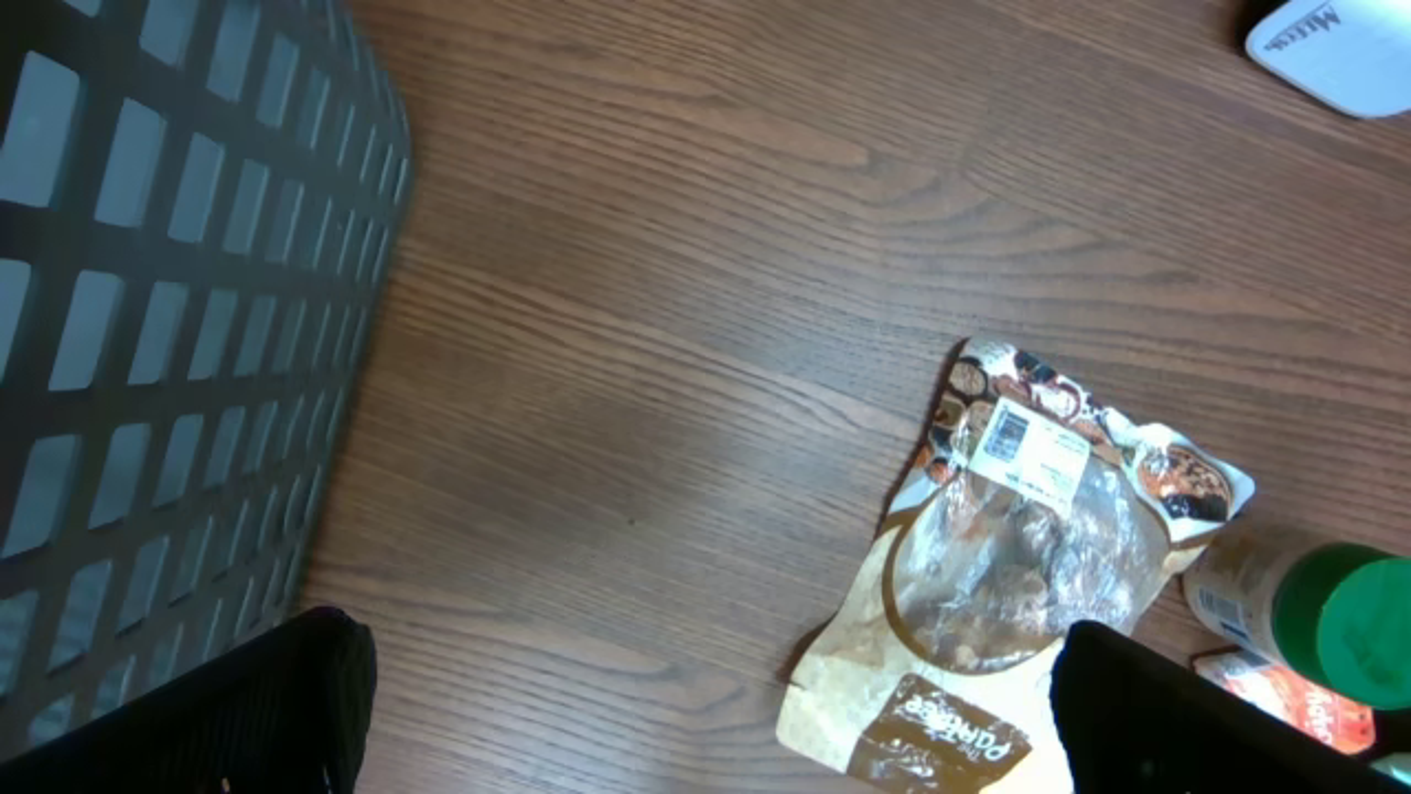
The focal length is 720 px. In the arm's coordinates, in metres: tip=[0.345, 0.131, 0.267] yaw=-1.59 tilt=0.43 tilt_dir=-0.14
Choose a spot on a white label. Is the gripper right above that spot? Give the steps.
White label: at (1030, 453)
Going straight down, the gripper lands at: (676, 448)
Gap right in the picture ≈ 0.171 m
Gap up in the picture ≈ 0.002 m
Picture right, in the arm's axes = (cos(yaw), sin(yaw)) = (cos(-1.59), sin(-1.59)) = (-0.019, -1.000)
Picture up, in the arm's axes = (-sin(yaw), cos(yaw)) = (1.000, -0.019)
Move = gap right × picture right + gap up × picture up = 0.171 × (-0.019, -1.000) + 0.002 × (1.000, -0.019) = (-0.001, -0.171) m
Target = tip + move = (0.345, 0.131) + (-0.001, -0.171) = (0.344, -0.040) m
Length of the move = √((-0.001)² + (-0.171)²) = 0.171 m
Lined up (within 0.02 m)? 0.171 ≥ 0.02, so no
